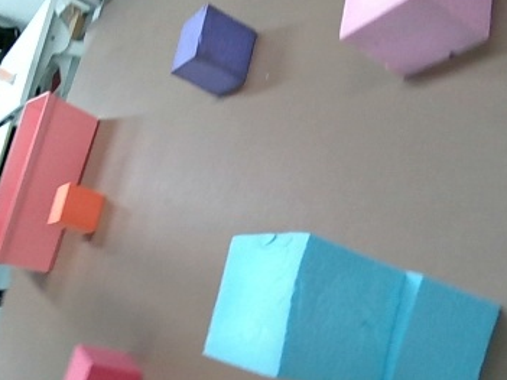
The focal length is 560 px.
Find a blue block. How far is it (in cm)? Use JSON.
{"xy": [308, 309], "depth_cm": 23.4}
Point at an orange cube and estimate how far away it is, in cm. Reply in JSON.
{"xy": [77, 204], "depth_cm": 89.7}
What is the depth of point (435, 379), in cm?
27.1
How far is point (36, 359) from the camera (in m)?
1.00
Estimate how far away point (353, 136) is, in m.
0.42
